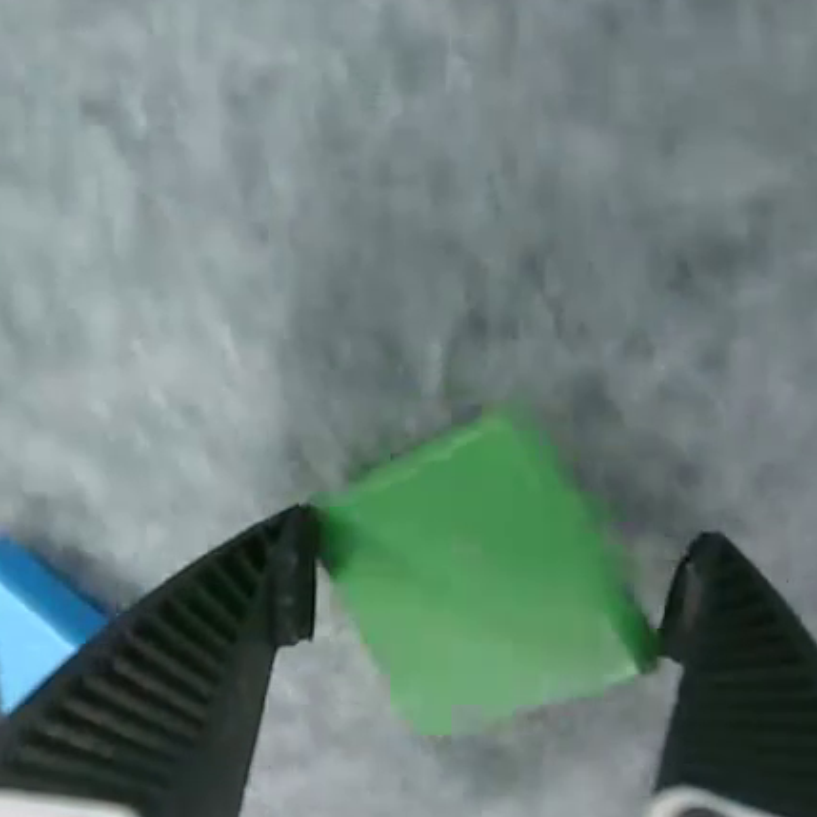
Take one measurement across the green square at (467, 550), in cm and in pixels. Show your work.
Real size ≈ 4.1 cm
Opposite edges: (416, 450), (545, 702)
Size in the image = √((545 − 416)² + (702 − 450)²) = 283 px
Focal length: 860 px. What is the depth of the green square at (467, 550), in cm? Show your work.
Depth = focal length × real size / size in the image = 860 × 4.1 / 283 = 12.5 cm
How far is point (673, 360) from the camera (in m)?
0.117
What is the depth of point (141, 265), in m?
0.115
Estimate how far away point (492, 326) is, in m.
0.116
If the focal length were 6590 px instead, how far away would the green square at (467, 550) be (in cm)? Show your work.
Depth = focal length × real size / size in the image = 6590 × 4.1 / 283 = 95.5 cm
